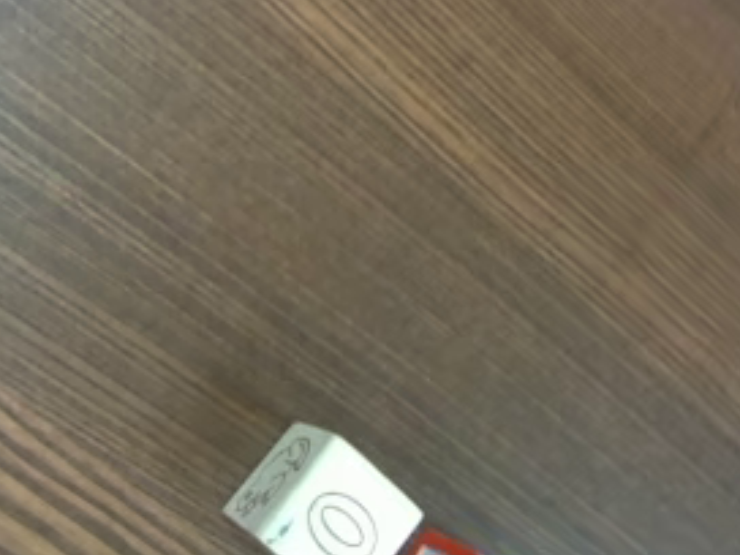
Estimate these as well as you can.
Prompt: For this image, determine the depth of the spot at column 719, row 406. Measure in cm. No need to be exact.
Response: About 29 cm.

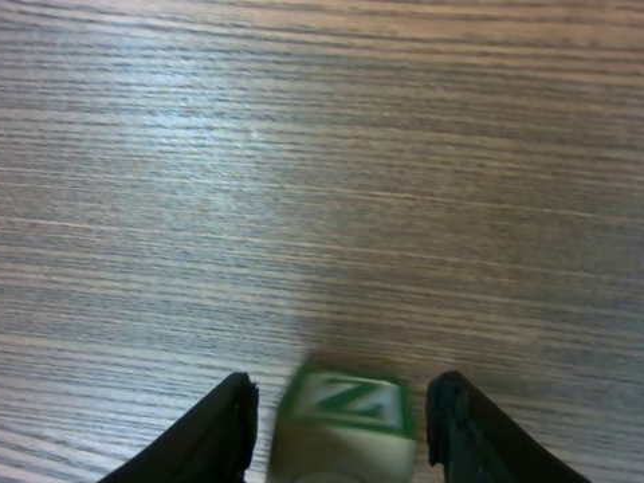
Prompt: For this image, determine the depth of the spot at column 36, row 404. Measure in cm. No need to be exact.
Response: About 14 cm.

